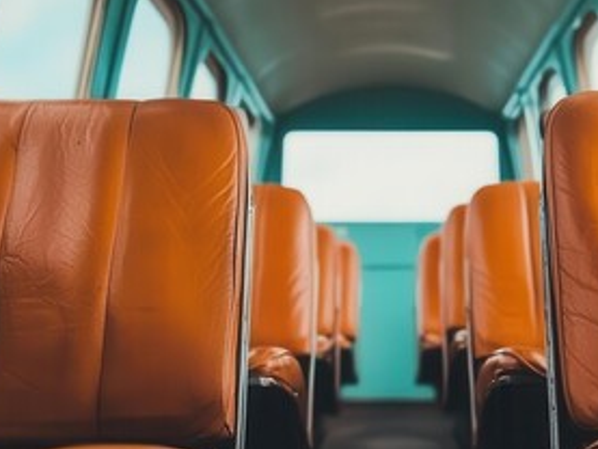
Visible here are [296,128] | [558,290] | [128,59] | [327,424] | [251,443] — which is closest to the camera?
[558,290]

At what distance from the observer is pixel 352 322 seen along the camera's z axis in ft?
15.1

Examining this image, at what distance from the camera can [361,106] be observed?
5719 millimetres

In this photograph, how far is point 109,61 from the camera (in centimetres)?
306

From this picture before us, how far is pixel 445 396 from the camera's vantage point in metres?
2.89

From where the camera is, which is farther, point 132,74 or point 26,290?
point 132,74

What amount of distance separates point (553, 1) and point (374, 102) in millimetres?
2105

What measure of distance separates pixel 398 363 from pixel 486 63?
2.56 metres

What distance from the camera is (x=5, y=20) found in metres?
2.45

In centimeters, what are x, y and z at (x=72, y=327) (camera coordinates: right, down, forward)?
(-38, 18, 121)

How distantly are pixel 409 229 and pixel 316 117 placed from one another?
1.25 m

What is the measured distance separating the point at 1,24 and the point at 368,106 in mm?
3658

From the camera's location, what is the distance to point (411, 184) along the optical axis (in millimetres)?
5589

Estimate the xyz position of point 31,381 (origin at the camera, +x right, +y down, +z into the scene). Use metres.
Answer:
(-0.44, 0.26, 1.18)

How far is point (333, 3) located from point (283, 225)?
2.32m

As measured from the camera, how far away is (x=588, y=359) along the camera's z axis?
1.06m

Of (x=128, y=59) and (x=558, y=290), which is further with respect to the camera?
(x=128, y=59)

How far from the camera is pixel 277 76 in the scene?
17.0ft

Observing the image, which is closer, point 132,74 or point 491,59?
point 132,74

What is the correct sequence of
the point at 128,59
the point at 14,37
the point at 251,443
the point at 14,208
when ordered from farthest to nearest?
the point at 128,59, the point at 14,37, the point at 251,443, the point at 14,208

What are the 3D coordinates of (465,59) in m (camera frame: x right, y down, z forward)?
(1.26, -1.24, 4.94)

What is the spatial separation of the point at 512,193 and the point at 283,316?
94 cm

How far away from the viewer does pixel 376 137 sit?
5.71 m
